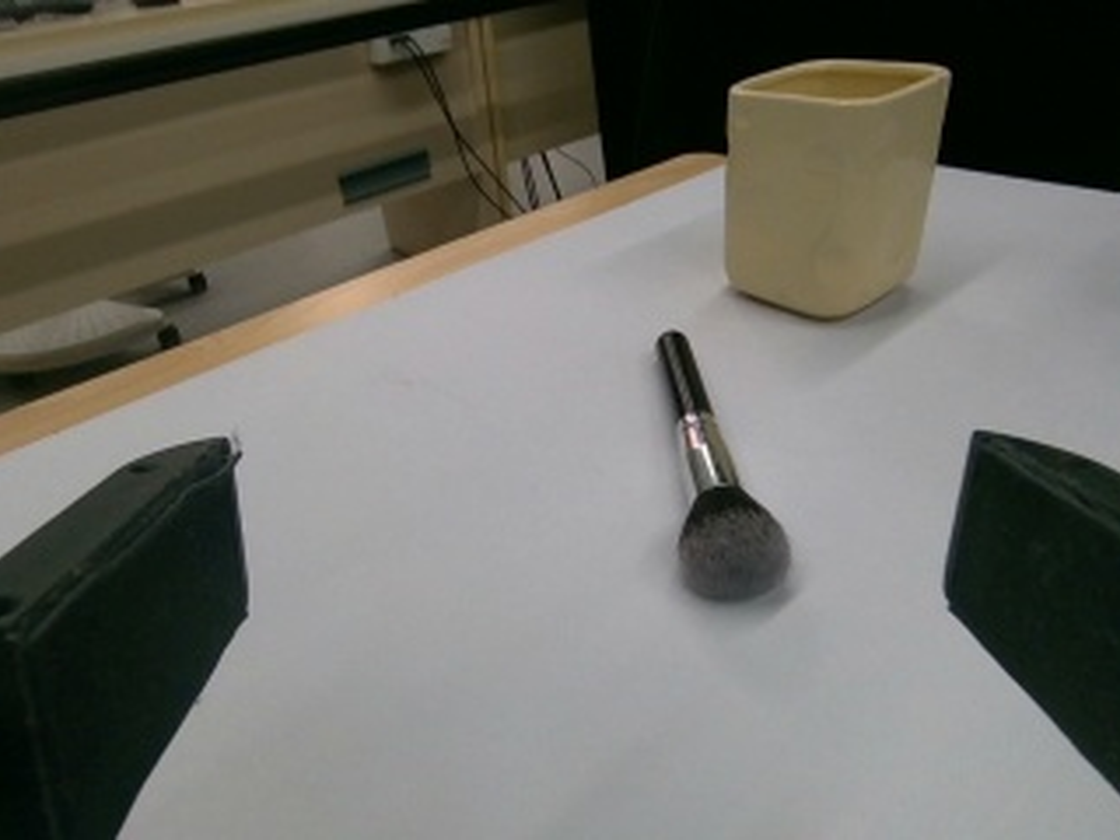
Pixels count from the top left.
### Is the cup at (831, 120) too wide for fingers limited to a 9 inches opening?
No.

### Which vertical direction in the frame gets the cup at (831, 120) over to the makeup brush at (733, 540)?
Down.

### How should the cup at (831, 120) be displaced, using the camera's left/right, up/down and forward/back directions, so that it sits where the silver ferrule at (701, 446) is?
2.7 inches left, 5.6 inches down, 1.7 inches back.

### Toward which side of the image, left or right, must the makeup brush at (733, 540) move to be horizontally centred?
Left.

